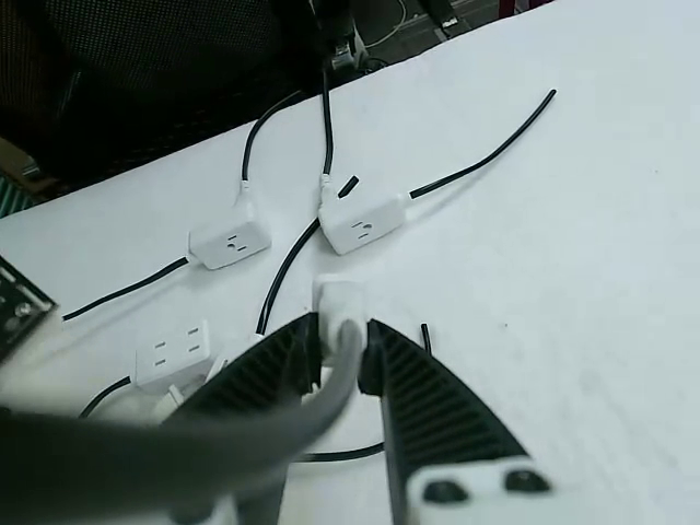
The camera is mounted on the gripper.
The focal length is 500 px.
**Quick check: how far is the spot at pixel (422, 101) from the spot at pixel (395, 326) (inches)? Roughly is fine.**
Approximately 7 inches

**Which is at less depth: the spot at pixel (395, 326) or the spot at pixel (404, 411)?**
The spot at pixel (404, 411)

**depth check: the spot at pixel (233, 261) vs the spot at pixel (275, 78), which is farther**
The spot at pixel (275, 78)

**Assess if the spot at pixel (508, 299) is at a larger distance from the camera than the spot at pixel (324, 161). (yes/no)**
No

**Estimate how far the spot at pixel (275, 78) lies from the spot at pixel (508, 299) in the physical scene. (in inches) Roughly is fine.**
Approximately 18 inches

